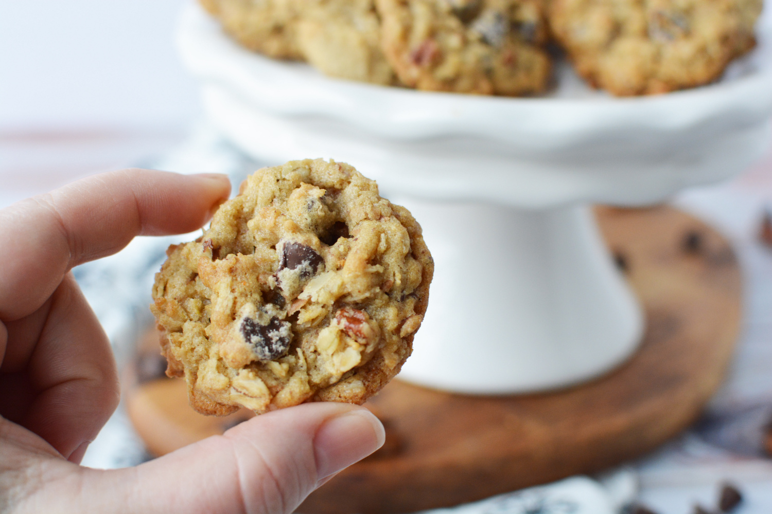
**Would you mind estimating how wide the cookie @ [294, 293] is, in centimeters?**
My estimate is 6.0 cm.

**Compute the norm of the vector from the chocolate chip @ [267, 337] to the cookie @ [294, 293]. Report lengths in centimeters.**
I'd say 1.1 cm.

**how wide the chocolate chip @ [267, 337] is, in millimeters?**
I'd put it at 11 mm.

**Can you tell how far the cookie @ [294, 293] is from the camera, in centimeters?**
Depth: 22.4 cm.

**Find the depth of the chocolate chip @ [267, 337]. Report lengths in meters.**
That's 0.220 m.

